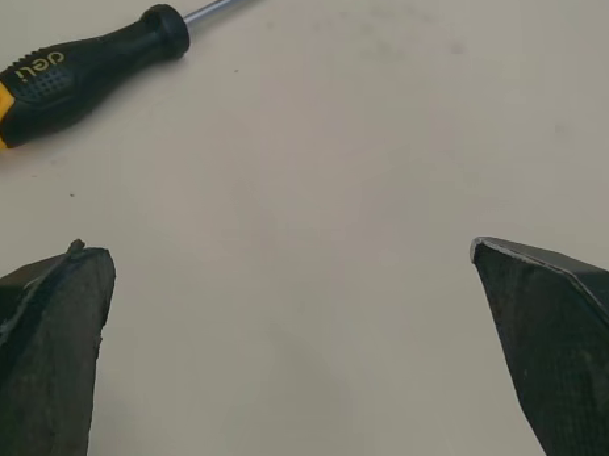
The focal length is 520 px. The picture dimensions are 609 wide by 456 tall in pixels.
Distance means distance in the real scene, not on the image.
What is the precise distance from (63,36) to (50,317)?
15.4 centimetres

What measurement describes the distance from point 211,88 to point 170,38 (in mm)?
23

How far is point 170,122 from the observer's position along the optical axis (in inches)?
7.19

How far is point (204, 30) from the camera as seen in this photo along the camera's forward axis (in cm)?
19.9

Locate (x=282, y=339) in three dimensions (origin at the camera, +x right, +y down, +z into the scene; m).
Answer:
(-0.007, 0.034, 0.161)

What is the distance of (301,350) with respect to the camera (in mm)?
160

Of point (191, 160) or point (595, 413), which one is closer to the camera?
point (595, 413)

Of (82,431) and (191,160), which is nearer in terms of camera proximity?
(82,431)

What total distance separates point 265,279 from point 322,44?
0.340ft

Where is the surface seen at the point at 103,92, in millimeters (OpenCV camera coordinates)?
(-71, -48, 174)

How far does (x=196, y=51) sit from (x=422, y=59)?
0.10m

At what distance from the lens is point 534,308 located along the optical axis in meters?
0.08

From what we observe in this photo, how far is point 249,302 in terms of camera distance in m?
0.16

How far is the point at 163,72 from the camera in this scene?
189 millimetres

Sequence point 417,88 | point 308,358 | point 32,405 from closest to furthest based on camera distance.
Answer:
1. point 32,405
2. point 308,358
3. point 417,88

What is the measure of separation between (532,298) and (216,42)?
6.26 inches

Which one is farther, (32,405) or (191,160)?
(191,160)

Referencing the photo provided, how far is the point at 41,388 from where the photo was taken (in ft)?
0.21

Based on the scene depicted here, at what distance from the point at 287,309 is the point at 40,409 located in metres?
0.11

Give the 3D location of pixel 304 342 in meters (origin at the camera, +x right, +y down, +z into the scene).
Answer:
(0.000, 0.035, 0.161)

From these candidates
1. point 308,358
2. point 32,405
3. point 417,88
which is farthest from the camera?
point 417,88

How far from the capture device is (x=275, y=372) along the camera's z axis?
155 millimetres

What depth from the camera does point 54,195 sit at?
6.46 inches
